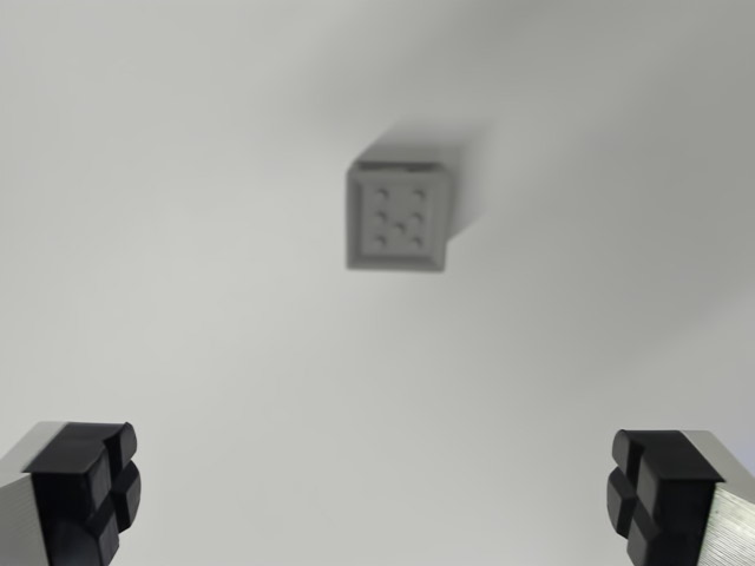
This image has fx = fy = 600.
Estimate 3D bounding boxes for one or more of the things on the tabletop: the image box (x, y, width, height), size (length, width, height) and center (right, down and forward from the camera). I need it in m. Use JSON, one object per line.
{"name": "gray plastic block", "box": [347, 162, 106, 109], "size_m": [0.054, 0.053, 0.050], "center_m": [0.012, -0.041, 0.341]}

